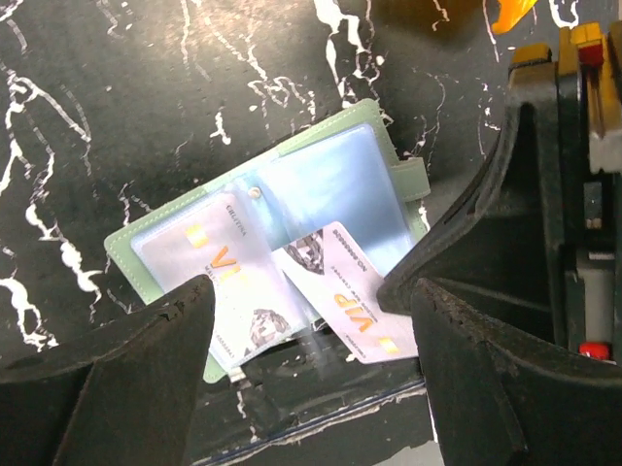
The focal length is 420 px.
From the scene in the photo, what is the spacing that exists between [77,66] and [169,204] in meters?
0.075

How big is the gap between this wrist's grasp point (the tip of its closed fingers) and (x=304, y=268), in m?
0.070

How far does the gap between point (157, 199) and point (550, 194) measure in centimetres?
17.9

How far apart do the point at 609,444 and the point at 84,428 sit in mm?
78

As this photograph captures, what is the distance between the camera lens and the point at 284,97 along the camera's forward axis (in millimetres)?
217

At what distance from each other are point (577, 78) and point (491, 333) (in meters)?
0.064

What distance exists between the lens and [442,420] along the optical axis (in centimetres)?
11.4

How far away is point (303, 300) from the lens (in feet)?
0.796

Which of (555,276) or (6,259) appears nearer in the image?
(555,276)

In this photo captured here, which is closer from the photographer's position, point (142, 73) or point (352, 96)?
point (142, 73)

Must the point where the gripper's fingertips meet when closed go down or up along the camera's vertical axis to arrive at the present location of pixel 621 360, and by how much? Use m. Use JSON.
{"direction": "down", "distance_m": 0.019}

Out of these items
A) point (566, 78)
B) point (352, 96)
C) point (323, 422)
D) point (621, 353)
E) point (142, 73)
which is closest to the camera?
point (566, 78)

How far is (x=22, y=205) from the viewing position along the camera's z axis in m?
0.205

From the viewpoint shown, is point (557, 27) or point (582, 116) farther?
point (557, 27)

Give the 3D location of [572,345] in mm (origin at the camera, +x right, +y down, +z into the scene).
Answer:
(81, 35, 127)

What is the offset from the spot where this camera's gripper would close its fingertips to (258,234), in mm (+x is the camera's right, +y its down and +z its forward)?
(-28, -18, 75)

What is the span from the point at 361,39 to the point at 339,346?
183 mm

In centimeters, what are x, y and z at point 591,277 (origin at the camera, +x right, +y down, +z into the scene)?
(7.7, 1.2, 11.3)

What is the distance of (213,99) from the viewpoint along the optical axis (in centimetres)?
21.0

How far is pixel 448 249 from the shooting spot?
0.155 m

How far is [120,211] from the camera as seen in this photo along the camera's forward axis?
0.708 ft

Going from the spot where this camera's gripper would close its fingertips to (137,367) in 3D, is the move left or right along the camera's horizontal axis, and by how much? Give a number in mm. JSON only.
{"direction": "left", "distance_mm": 36}

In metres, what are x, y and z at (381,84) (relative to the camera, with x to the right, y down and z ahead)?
(0.038, -0.080, 0.226)

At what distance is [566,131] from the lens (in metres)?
0.103

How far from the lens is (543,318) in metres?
0.143

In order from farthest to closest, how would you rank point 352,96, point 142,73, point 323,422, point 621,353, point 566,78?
point 323,422 → point 352,96 → point 142,73 → point 621,353 → point 566,78

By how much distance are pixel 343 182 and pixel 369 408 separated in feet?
0.535
